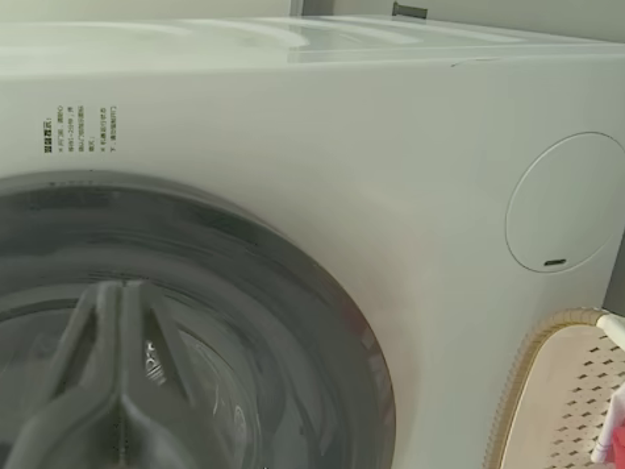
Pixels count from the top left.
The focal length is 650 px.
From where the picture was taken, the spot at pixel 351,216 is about 479 millimeters away.
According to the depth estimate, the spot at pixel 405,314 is 521 millimeters from the camera.
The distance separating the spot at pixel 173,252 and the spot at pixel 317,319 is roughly 113 millimeters.
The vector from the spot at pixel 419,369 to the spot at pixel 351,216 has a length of 147 millimeters.
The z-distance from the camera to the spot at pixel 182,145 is 421 millimeters.
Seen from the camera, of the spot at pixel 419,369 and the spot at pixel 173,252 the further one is the spot at pixel 419,369.
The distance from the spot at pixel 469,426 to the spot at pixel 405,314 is 134 millimeters.
